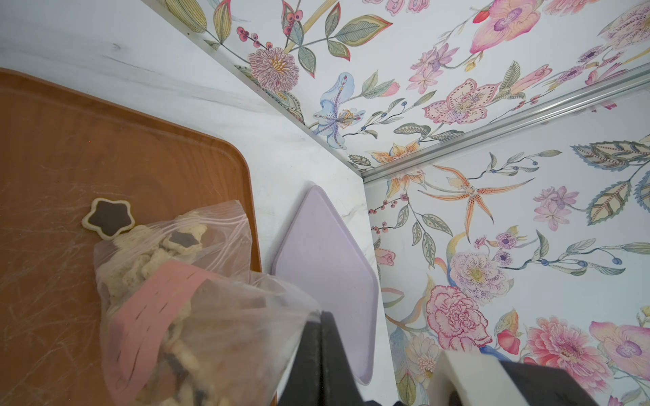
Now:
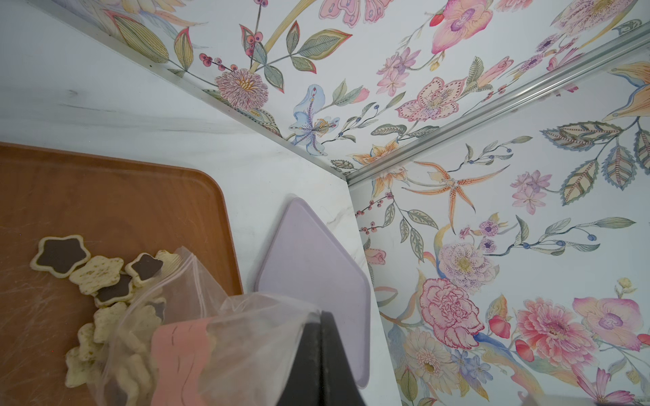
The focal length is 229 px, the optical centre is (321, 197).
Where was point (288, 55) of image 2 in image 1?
[325, 38]
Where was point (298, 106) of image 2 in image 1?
[326, 93]
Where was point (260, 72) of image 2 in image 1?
[294, 53]
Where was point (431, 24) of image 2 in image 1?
[474, 21]
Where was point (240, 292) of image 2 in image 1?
[258, 269]
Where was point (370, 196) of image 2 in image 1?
[384, 195]
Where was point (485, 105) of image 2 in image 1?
[514, 114]
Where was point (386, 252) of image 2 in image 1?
[396, 253]
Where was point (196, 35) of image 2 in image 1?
[237, 6]
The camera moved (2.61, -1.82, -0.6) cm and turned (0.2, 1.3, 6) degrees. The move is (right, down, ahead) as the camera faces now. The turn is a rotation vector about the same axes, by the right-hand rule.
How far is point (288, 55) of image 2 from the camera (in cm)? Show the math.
Same point in image 1: (325, 38)
Lens distortion: small, but non-square pixels can throw off triangulation
Depth ≈ 36.3 cm
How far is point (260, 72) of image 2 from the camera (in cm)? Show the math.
Same point in image 1: (294, 53)
Lens distortion: small, but non-square pixels can throw off triangulation
Depth ≈ 37.8 cm
